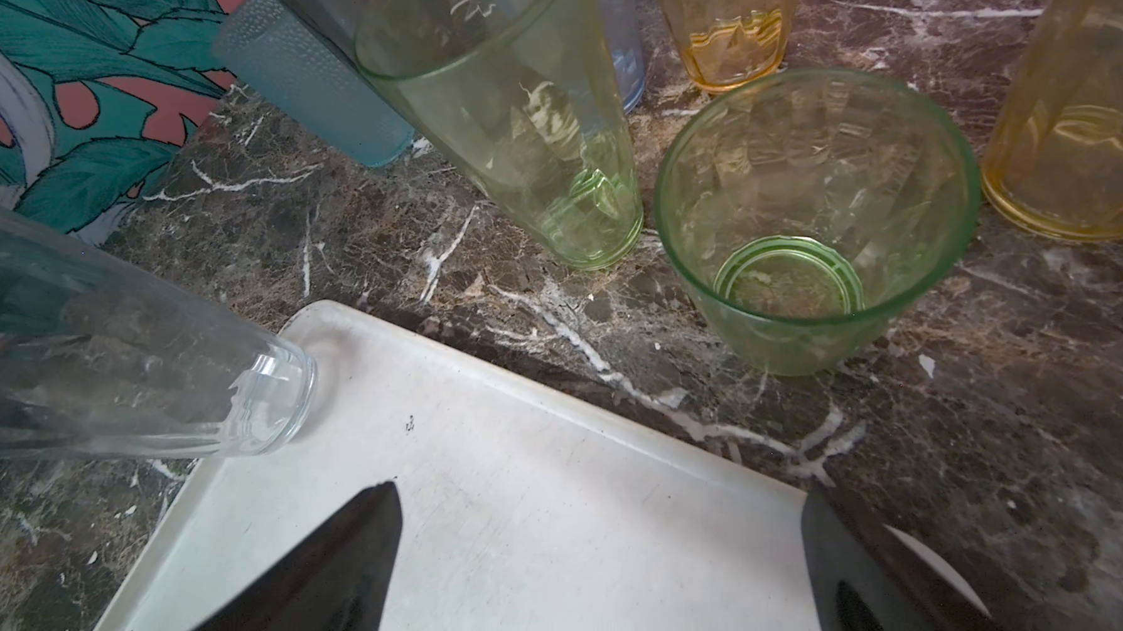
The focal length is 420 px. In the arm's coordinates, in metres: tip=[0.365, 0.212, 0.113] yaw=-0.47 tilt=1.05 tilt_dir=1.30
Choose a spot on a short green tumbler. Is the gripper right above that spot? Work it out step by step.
Short green tumbler: at (818, 202)
Going straight down, the gripper lands at: (675, 525)
Error right in the image ≈ 0.077 m
Error up in the image ≈ 0.109 m
Image right, in the arm's axes = (cos(yaw), sin(yaw)) = (cos(-0.47), sin(-0.47)) = (0.892, -0.453)
Image up, in the arm's axes = (-sin(yaw), cos(yaw)) = (0.453, 0.892)
Move = error right × image right + error up × image up = 0.077 × (0.892, -0.453) + 0.109 × (0.453, 0.892) = (0.118, 0.062) m
New position = tip + move = (0.365, 0.212) + (0.118, 0.062) = (0.483, 0.274) m
Length of the move = √(0.118² + 0.062²) = 0.133 m
Lined up (within 0.02 m)? 0.133 ≥ 0.02, so no
